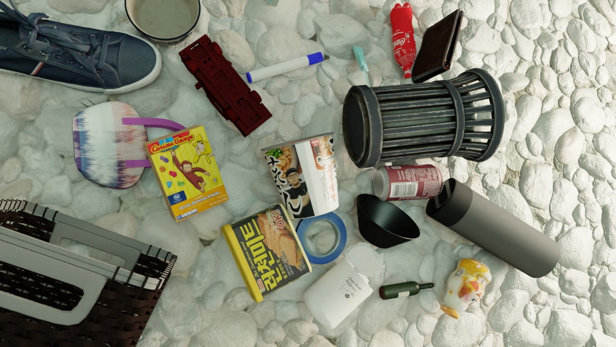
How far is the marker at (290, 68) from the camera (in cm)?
78.8
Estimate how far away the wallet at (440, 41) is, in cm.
81.8
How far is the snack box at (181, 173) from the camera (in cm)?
69.5
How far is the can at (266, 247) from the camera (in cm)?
72.2
